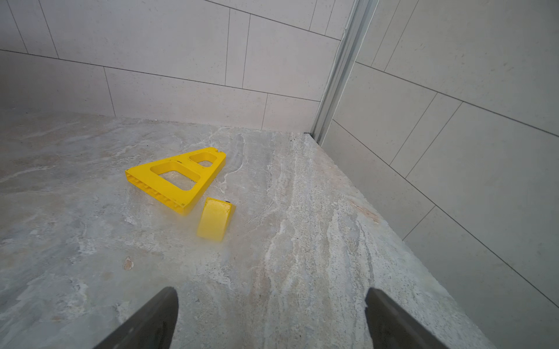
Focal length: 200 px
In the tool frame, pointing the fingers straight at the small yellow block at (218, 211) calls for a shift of 61 mm left and 37 mm down.
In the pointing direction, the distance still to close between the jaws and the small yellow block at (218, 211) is 120 mm.
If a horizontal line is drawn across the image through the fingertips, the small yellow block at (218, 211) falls above it.
